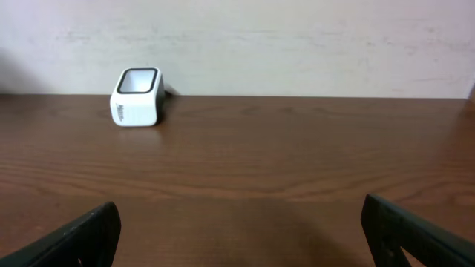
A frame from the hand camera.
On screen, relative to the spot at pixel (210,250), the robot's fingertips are higher.
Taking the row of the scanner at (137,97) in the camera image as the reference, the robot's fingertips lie below it.
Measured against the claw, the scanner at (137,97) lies left.
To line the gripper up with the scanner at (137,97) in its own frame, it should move 0.187 m left and 0.057 m down.
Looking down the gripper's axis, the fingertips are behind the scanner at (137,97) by 0.368 m.
